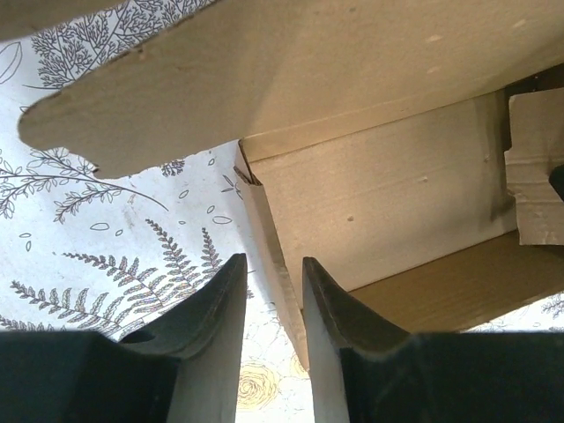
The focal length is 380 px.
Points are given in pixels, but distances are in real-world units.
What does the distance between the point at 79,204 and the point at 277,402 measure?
16.5 centimetres

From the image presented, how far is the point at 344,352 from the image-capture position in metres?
0.057

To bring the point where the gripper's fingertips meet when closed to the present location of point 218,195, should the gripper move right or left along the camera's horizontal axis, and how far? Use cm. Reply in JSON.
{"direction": "left", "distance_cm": 3.1}

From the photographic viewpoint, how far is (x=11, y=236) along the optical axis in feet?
0.585

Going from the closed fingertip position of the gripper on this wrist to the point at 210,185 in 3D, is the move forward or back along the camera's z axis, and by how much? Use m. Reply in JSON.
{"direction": "forward", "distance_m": 0.043}

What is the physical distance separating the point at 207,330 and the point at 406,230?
0.566 ft

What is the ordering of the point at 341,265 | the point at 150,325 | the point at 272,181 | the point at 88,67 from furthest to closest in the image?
the point at 341,265, the point at 272,181, the point at 88,67, the point at 150,325

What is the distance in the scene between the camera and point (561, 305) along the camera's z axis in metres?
0.269

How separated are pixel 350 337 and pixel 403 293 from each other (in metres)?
0.158

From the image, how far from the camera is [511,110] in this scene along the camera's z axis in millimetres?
196

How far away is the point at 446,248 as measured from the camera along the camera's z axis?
234 millimetres

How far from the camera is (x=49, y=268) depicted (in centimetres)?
18.6

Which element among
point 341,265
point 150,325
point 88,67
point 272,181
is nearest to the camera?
point 150,325

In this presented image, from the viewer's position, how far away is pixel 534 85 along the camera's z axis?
0.206 m

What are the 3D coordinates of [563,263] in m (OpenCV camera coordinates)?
(0.162, 0.030, 0.215)

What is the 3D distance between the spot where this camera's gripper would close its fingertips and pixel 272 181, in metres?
0.062

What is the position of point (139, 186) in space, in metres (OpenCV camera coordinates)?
(-0.070, -0.012, 0.185)

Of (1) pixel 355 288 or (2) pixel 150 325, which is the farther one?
(1) pixel 355 288

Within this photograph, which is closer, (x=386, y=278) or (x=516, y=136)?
(x=516, y=136)

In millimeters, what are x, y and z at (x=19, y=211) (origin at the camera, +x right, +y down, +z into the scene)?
(-123, 0, 176)

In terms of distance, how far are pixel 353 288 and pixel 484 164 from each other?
107 millimetres

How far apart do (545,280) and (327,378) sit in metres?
0.193

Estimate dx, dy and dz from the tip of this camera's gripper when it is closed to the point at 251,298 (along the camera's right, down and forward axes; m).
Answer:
(-0.015, 0.029, 0.065)

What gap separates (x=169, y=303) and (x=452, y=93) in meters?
0.183

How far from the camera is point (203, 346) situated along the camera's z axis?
65 millimetres

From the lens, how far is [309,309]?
4.39 inches

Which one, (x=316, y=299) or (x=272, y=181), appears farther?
(x=272, y=181)
